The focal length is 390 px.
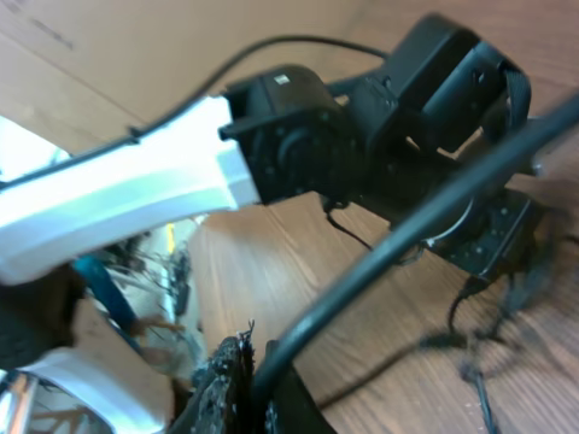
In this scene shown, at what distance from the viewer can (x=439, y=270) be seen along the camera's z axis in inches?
17.62

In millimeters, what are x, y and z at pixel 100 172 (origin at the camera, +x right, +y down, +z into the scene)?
(-112, -26, 223)

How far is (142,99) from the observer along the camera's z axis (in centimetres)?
74.3

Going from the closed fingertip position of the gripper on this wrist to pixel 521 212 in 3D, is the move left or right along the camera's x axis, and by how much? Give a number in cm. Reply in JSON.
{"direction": "right", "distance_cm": 16.7}

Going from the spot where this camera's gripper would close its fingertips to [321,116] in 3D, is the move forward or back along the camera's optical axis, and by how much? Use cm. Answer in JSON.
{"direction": "forward", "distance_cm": 11.5}

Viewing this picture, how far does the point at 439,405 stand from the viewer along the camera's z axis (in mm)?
382

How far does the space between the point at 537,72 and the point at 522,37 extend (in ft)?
0.227

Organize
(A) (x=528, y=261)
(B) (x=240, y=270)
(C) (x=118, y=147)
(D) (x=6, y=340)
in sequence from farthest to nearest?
(B) (x=240, y=270)
(A) (x=528, y=261)
(D) (x=6, y=340)
(C) (x=118, y=147)

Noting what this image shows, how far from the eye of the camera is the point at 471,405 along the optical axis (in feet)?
1.195

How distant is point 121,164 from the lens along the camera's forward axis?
223 mm

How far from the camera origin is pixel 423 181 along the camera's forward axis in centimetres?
26.7

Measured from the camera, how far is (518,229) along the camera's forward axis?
281mm

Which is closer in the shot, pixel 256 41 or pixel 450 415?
pixel 450 415

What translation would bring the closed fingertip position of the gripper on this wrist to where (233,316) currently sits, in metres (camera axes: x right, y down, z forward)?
(-0.093, 0.141, 0.593)

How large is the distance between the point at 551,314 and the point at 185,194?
328mm

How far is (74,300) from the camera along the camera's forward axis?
12.49 inches

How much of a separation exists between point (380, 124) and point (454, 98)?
43 millimetres

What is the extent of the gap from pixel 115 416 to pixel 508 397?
367 mm

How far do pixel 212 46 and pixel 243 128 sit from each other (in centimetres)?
61.8

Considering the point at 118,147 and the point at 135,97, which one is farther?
the point at 135,97

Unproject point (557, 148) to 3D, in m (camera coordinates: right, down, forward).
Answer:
(0.272, -0.069, 0.415)

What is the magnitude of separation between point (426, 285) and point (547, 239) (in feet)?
0.408

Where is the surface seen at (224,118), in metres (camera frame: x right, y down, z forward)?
(-0.037, -0.057, 0.223)

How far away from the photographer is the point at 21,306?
255 millimetres

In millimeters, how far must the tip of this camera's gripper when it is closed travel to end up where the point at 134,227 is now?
173

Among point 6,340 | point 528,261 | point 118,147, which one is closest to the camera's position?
point 118,147

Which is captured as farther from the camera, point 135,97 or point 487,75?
point 135,97
